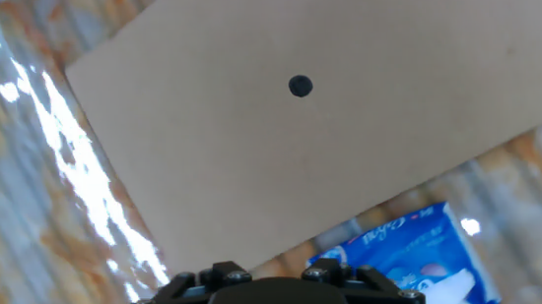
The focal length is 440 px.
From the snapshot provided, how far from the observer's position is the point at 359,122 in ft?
1.351

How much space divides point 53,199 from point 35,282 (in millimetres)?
117

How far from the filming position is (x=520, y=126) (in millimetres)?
371

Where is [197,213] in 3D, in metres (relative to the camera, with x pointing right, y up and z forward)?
(-0.078, -0.066, 0.476)

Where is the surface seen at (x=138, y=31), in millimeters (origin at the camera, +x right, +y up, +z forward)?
(-140, 127, 475)

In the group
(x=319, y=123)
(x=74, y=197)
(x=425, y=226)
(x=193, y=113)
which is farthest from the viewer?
(x=74, y=197)

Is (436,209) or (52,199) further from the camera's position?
(52,199)

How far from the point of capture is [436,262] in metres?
0.361

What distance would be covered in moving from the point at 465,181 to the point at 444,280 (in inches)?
3.61

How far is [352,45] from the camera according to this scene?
40.6 cm

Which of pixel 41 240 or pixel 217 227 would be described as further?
pixel 41 240

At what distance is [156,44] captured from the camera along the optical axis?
46.9 centimetres

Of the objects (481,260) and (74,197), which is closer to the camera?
(481,260)

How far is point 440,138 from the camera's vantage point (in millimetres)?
391

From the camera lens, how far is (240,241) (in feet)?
1.521

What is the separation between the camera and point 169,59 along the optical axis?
1.528 feet

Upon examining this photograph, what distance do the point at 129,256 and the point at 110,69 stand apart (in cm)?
21.2

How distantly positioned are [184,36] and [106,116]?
0.129m

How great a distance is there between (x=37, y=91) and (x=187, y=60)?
0.204m

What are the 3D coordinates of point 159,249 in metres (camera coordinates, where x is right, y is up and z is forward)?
(-0.125, -0.109, 0.501)

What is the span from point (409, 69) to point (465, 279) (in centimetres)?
18.3

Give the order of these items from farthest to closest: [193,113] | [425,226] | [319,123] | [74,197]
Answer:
[74,197], [193,113], [319,123], [425,226]

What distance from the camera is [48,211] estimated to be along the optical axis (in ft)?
1.797
